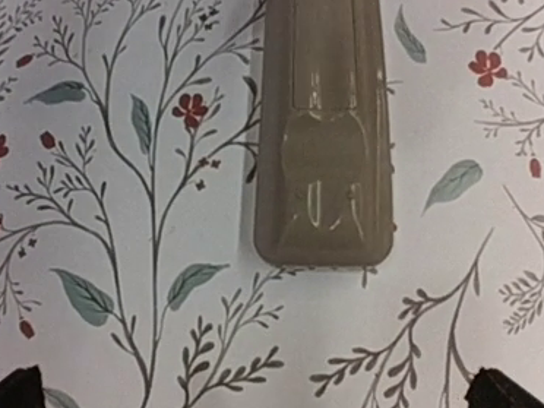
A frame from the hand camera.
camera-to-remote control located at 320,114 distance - 6.9 inches
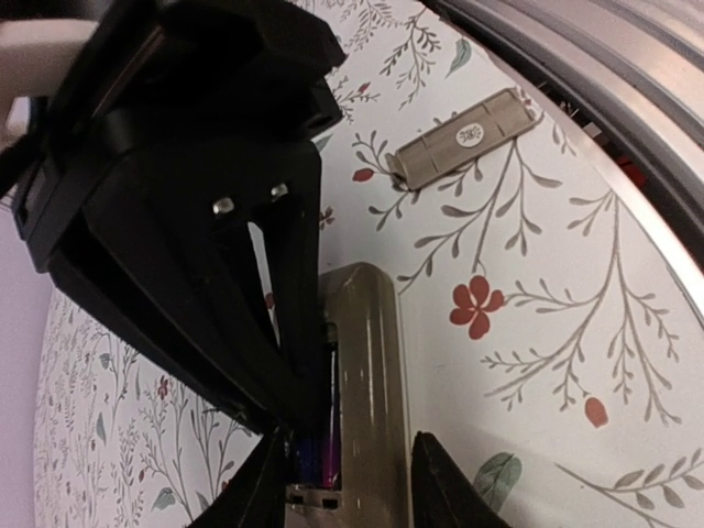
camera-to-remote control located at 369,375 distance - 4.0 inches
